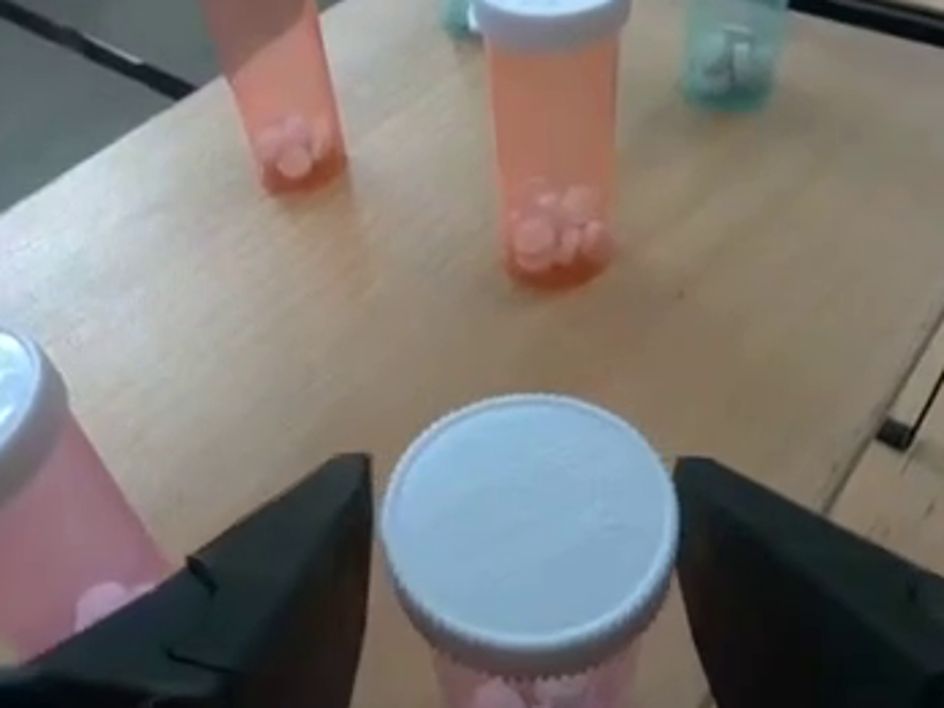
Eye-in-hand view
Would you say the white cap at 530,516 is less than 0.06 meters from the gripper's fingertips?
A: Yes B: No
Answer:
A
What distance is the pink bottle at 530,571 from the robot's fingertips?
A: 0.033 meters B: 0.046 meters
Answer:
A
